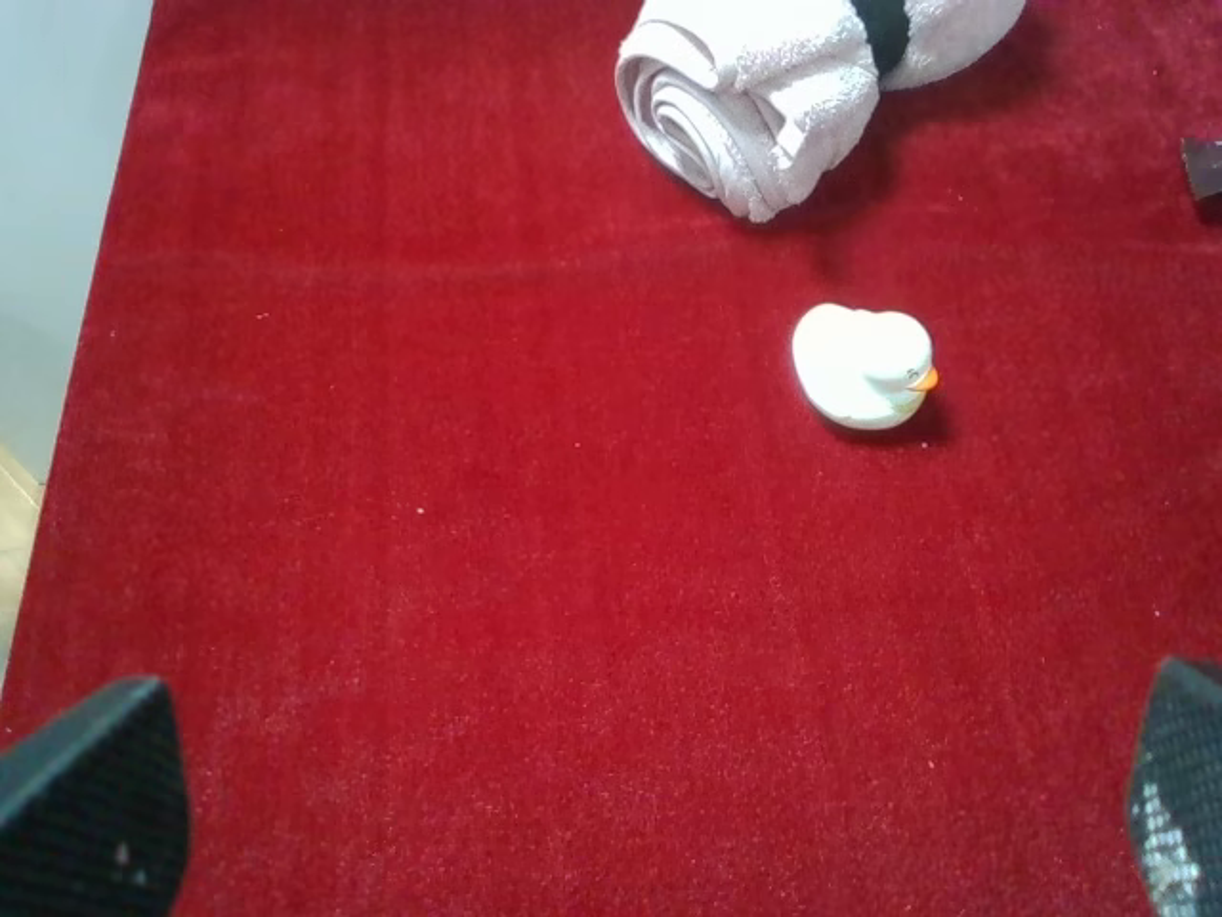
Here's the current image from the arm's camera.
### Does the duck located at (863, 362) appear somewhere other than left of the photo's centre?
yes

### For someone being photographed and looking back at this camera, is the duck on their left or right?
left

